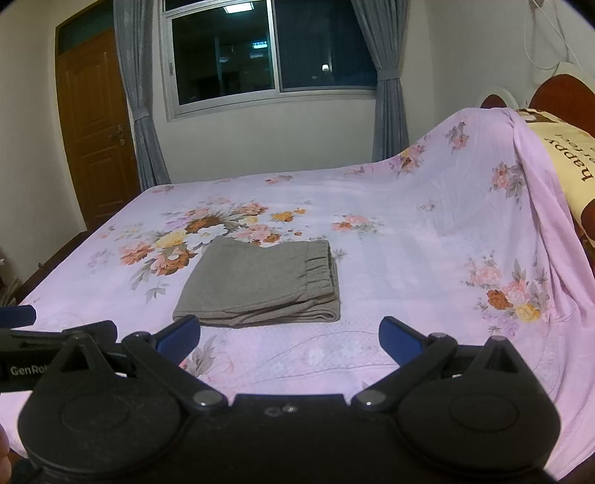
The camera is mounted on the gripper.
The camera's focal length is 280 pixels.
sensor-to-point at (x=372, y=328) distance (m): 0.44
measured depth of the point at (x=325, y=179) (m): 1.21
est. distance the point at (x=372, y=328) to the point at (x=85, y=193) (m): 2.82
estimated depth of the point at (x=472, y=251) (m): 0.57
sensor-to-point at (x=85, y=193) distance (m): 2.10
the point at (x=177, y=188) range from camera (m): 1.36
